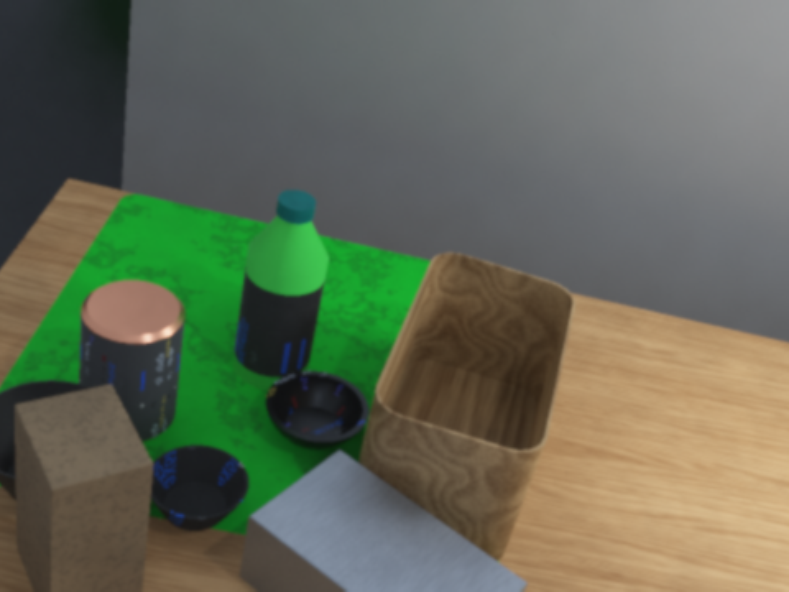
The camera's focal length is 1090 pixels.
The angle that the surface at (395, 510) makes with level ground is 0°.
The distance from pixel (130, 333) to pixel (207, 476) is 127 millimeters.
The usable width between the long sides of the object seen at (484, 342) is 125 millimeters.
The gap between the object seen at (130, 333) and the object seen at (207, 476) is 37 millimeters.
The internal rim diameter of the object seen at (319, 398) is 75 millimeters.
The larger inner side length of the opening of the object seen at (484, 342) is 221 millimeters.
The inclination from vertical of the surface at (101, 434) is 90°.
